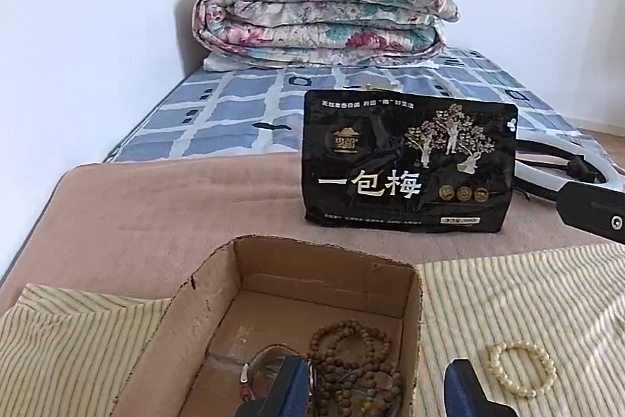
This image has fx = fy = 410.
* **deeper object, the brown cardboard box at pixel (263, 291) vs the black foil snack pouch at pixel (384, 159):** the black foil snack pouch
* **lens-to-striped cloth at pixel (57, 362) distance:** 27 cm
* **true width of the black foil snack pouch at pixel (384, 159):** 15 cm
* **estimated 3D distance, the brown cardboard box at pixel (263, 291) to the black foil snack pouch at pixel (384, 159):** 19 cm
